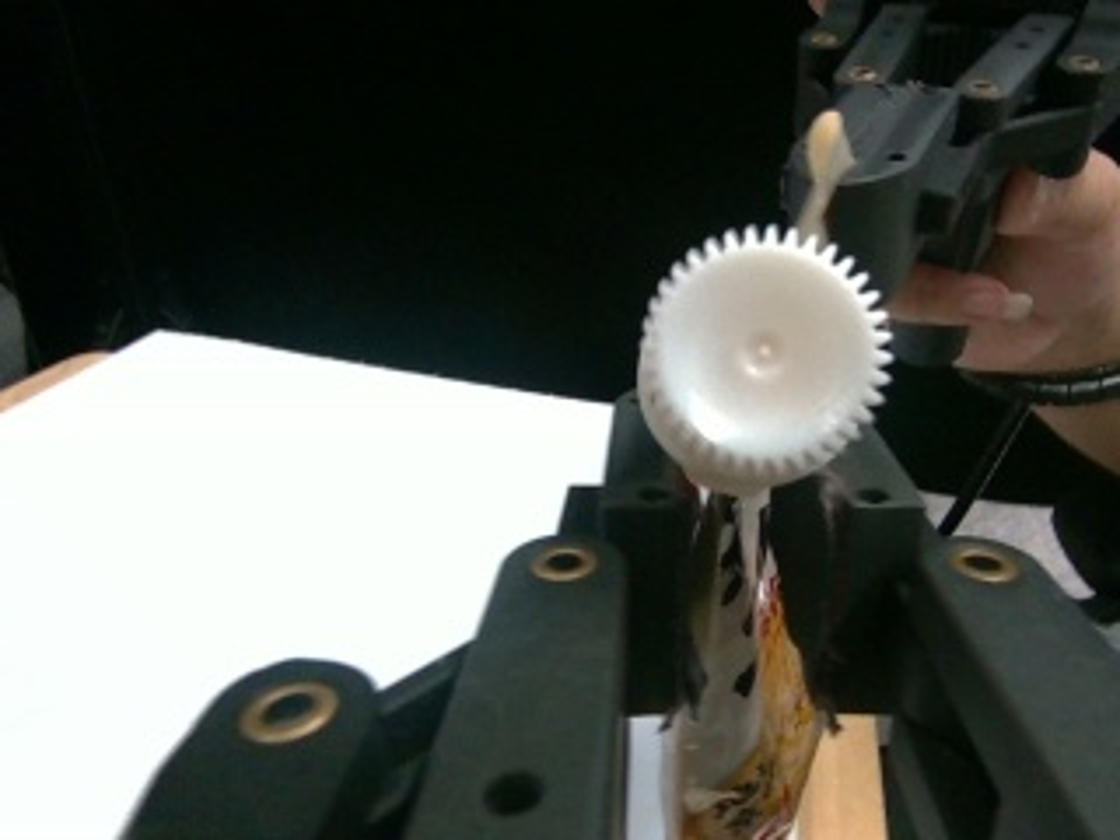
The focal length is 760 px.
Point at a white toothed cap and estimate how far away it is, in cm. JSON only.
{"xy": [764, 358], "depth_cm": 7.4}
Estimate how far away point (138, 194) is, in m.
1.28
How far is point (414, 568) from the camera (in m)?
0.39
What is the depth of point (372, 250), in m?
1.26
